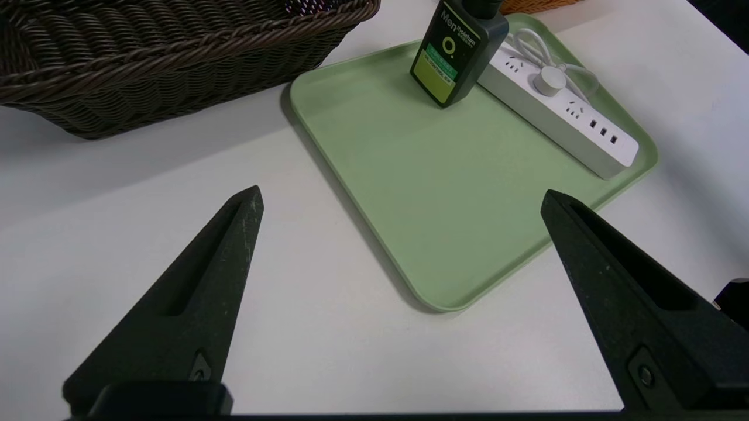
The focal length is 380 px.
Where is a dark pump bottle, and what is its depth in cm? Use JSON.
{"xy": [469, 27], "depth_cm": 32.8}
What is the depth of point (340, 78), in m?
0.395
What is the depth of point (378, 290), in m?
0.309
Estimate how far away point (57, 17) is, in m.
0.333
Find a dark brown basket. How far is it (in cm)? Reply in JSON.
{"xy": [115, 65], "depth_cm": 23.0}
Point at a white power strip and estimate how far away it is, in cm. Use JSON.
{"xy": [576, 126], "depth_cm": 40.3}
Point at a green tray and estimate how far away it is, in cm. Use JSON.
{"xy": [448, 171], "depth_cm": 37.6}
